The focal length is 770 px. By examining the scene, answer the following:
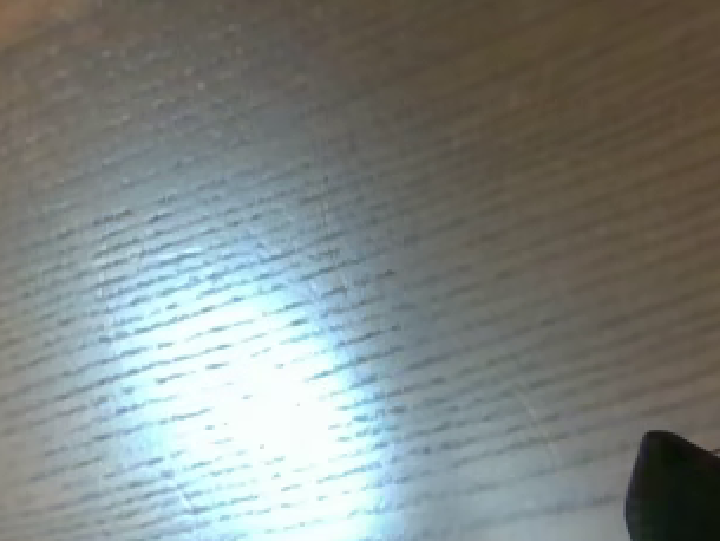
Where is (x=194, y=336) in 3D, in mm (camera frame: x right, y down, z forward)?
(-42, 17, 192)

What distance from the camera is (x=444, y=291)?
0.19 meters

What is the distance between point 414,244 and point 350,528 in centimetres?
8.5

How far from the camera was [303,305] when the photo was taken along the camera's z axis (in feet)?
0.62

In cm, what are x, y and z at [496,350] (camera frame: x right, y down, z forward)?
(3.3, 2.0, 19.9)

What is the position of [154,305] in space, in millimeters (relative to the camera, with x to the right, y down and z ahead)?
(-52, 9, 188)

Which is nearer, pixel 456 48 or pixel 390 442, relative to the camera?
pixel 456 48

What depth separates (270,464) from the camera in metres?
0.21

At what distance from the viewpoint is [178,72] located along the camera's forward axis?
0.17 meters

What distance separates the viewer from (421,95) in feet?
0.57

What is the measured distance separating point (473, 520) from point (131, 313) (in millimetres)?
108

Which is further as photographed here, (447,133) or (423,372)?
(423,372)

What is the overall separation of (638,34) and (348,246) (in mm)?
78

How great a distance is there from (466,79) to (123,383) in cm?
11.4

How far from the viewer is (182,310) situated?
0.619 feet

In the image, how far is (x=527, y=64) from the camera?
0.563 ft

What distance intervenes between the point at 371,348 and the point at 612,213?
2.55 inches

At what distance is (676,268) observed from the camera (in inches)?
7.61

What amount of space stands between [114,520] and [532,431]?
11.6 cm

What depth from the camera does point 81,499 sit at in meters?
0.21

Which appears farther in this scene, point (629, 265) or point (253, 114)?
point (629, 265)
